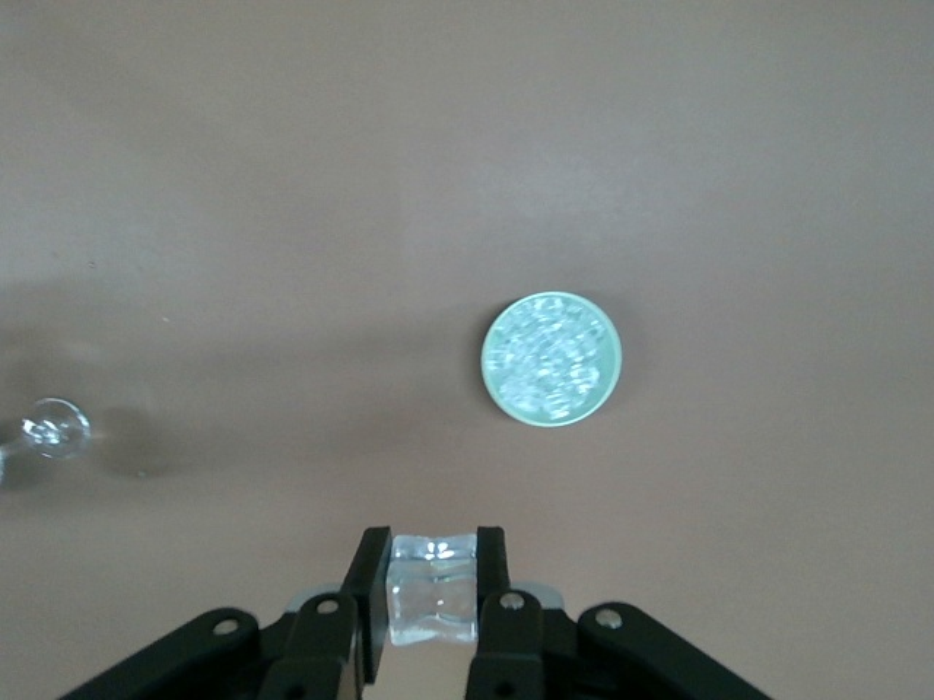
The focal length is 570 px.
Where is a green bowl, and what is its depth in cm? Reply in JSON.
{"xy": [552, 349], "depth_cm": 57.6}
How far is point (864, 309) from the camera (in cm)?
59.6
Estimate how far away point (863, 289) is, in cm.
59.2
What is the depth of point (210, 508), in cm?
64.1
